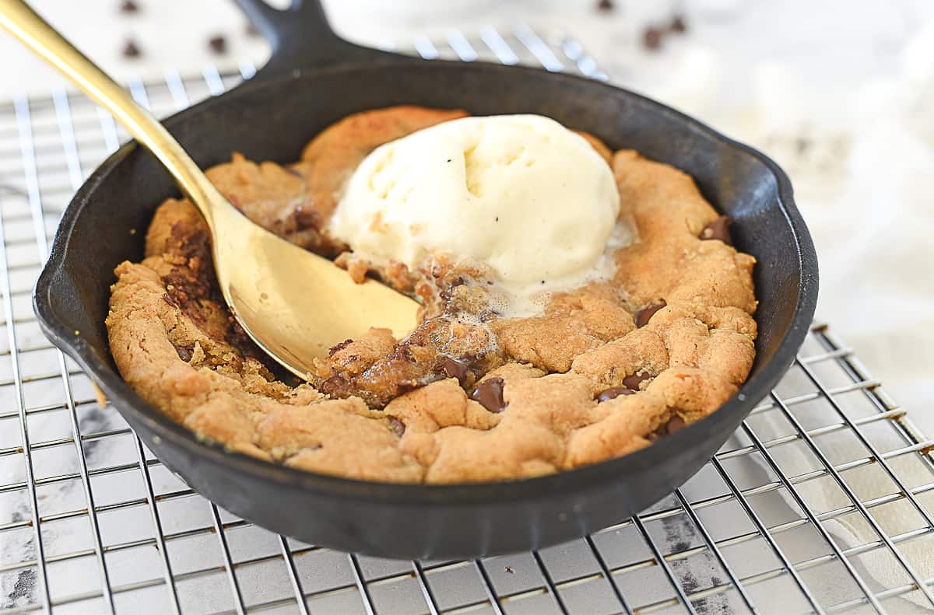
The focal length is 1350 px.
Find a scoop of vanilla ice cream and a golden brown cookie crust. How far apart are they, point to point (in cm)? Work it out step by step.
Scoop of vanilla ice cream: at (484, 199), depth ≈ 32.1 cm
Golden brown cookie crust: at (452, 358), depth ≈ 29.9 cm
Offset in the image plane ≈ 3.8 cm
Depth offset = 32.1 − 29.9 = 2.2 cm
Total distance = √(offset in the image plane² + depth offset²) = √(3.8² + 2.2²) = 4.4 cm
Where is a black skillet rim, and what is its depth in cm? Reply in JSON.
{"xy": [425, 492], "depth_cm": 24.7}
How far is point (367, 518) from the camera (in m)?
0.251
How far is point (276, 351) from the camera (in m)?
0.312
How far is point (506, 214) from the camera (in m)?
0.321
